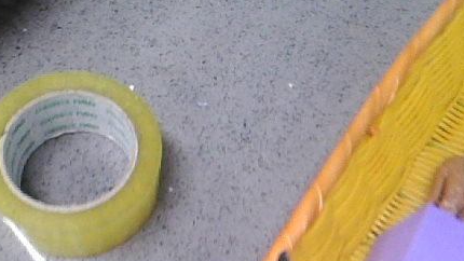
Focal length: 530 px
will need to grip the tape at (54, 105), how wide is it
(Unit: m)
0.115 metres
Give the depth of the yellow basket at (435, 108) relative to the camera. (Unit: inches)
14.3 inches
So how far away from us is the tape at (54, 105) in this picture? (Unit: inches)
13.3 inches
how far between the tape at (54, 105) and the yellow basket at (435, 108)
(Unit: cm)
25.5 centimetres
